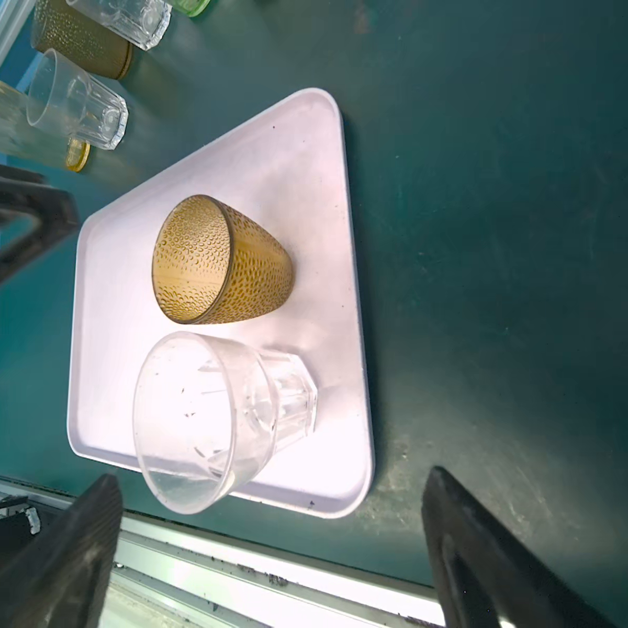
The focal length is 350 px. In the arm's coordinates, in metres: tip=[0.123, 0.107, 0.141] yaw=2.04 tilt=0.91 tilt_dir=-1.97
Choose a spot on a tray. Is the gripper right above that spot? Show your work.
Tray: at (269, 168)
Where the gripper would land: (414, 419)
Offset right in the picture ≈ -0.098 m
Offset up in the picture ≈ 0.174 m
Picture right, in the arm's axes = (cos(yaw), sin(yaw)) = (cos(2.04), sin(2.04)) = (-0.452, 0.892)
Picture up, in the arm's axes = (-sin(yaw), cos(yaw)) = (-0.892, -0.452)
Move = offset right × picture right + offset up × picture up = -0.098 × (-0.452, 0.892) + 0.174 × (-0.892, -0.452) = (-0.111, -0.166) m
Goal = tip + move = (0.123, 0.107) + (-0.111, -0.166) = (0.012, -0.059) m
Length of the move = √((-0.111)² + (-0.166)²) = 0.200 m
Lined up (within 0.02 m)? 0.200 ≥ 0.02, so no
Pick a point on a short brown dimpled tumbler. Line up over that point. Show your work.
Short brown dimpled tumbler: at (221, 265)
Where the gripper would land: (414, 419)
Offset right in the picture ≈ -0.083 m
Offset up in the picture ≈ 0.084 m
Picture right, in the arm's axes = (cos(yaw), sin(yaw)) = (cos(2.04), sin(2.04)) = (-0.452, 0.892)
Picture up, in the arm's axes = (-sin(yaw), cos(yaw)) = (-0.892, -0.452)
Move = offset right × picture right + offset up × picture up = -0.083 × (-0.452, 0.892) + 0.084 × (-0.892, -0.452) = (-0.037, -0.112) m
Goal = tip + move = (0.123, 0.107) + (-0.037, -0.112) = (0.086, -0.005) m
Length of the move = √((-0.037)² + (-0.112)²) = 0.118 m
Lined up to begin with (within 0.02 m)? 0.118 ≥ 0.02, so no
